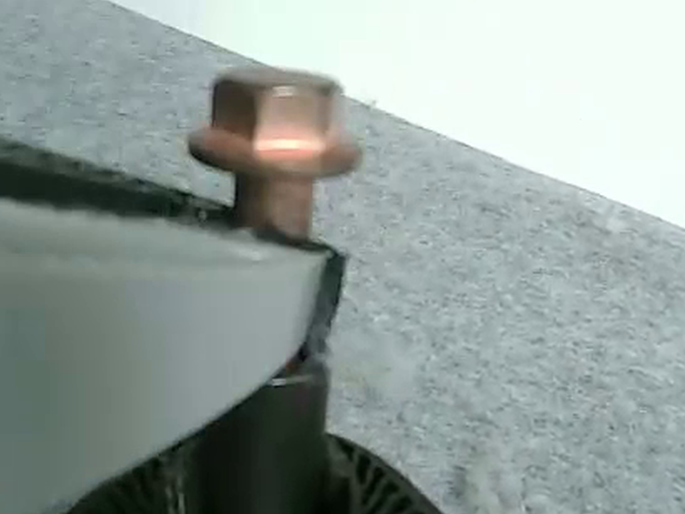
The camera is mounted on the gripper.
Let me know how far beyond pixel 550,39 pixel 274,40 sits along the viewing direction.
6.7 centimetres

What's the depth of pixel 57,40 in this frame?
45.9 centimetres

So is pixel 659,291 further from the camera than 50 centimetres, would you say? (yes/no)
No

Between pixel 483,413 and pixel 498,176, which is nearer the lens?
Pixel 483,413

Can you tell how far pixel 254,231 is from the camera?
9.0 centimetres

